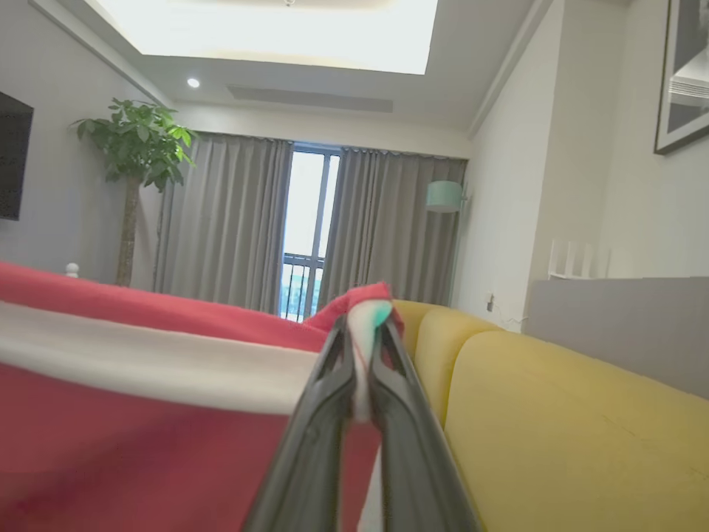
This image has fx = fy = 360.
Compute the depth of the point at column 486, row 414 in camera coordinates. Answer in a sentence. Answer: Looking through the camera, the point at column 486, row 414 is about 0.90 m away.
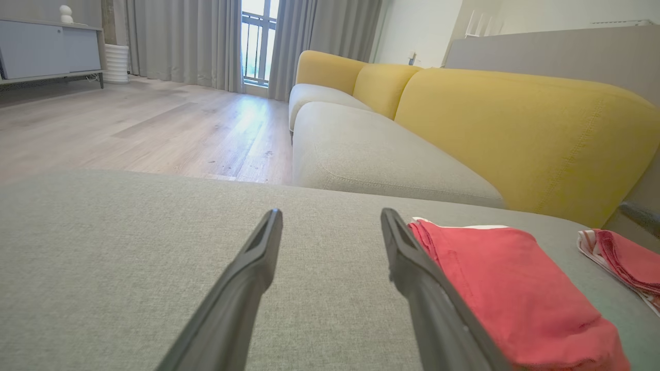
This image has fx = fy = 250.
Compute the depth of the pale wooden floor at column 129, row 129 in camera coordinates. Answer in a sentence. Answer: Looking through the camera, the pale wooden floor at column 129, row 129 is about 1.45 m away.
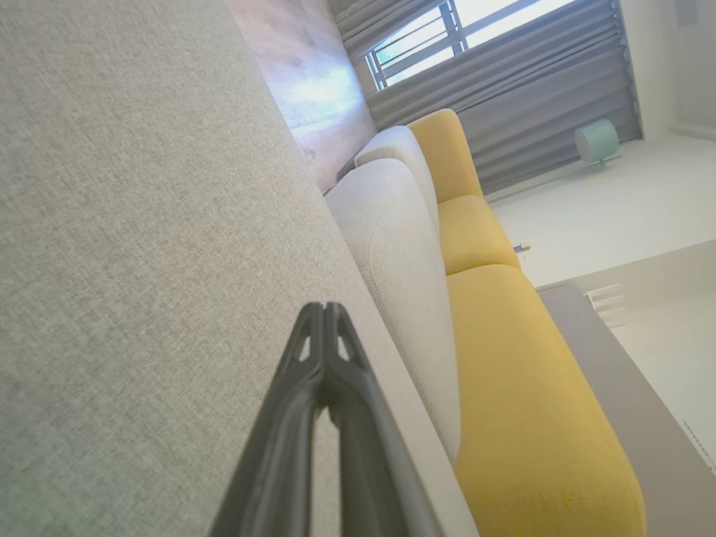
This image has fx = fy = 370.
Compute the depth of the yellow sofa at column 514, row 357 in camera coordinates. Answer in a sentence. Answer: Looking through the camera, the yellow sofa at column 514, row 357 is about 1.11 m away.
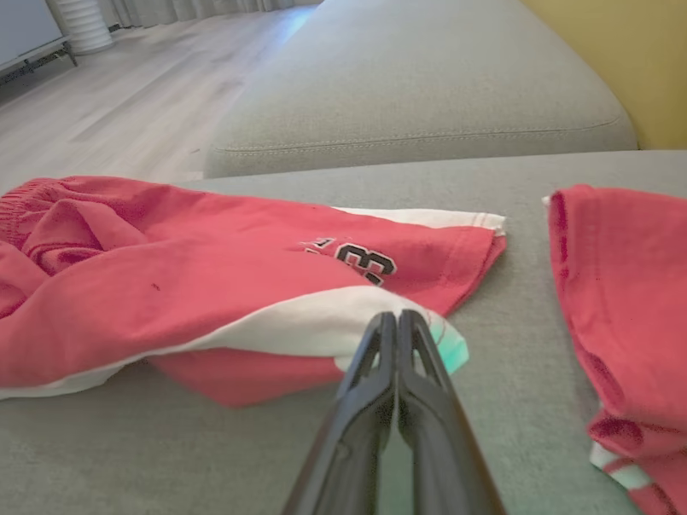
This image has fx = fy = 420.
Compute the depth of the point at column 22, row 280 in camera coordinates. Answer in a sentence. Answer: Looking through the camera, the point at column 22, row 280 is about 0.21 m away.
